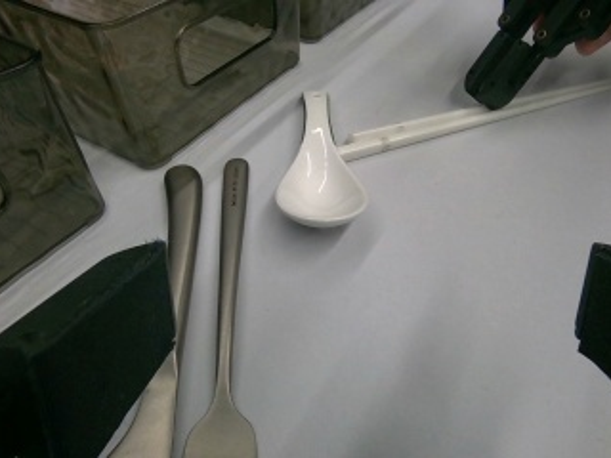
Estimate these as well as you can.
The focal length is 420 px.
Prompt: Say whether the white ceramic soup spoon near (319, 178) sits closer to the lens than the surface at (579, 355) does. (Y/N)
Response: N

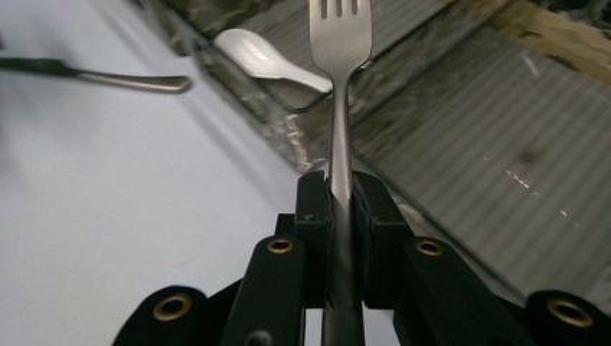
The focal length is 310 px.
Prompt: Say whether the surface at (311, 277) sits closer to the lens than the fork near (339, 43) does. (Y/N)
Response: Y

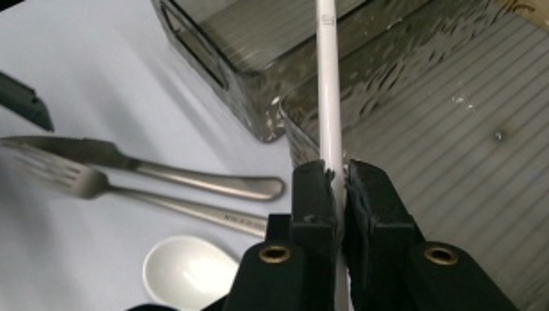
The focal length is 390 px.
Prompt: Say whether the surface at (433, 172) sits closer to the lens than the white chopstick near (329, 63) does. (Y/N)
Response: N

